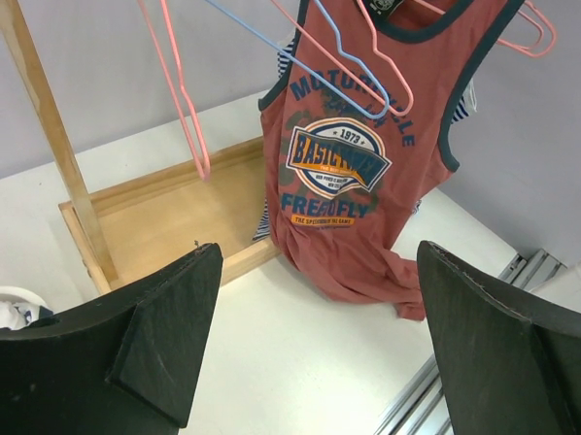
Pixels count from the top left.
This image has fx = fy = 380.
How much more must the gripper move forward for its fingers to be level with the black size label?
40.8 cm
My fingers vs the black size label: how far apart, left to right?
right: 8.0 cm
